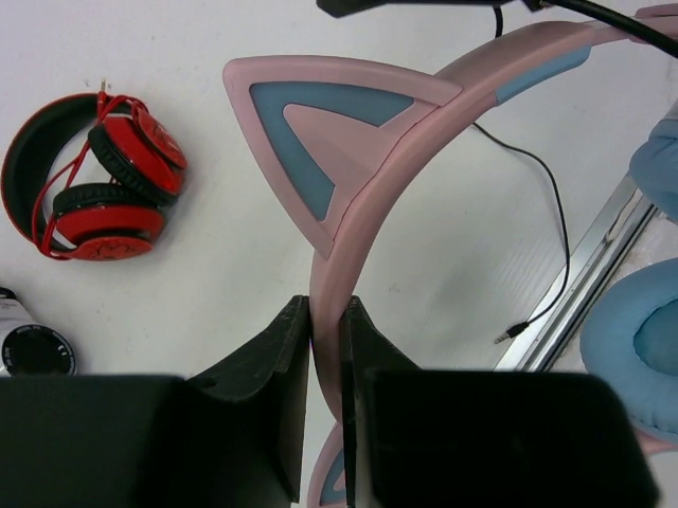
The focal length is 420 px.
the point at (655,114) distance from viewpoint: 37.8 centimeters.
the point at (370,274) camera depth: 39.1 centimeters.
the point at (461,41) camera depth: 40.3 centimeters.
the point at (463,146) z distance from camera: 39.3 centimeters.
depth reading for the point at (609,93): 38.4 centimeters.
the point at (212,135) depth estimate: 42.1 centimeters.
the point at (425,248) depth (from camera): 38.8 centimeters.
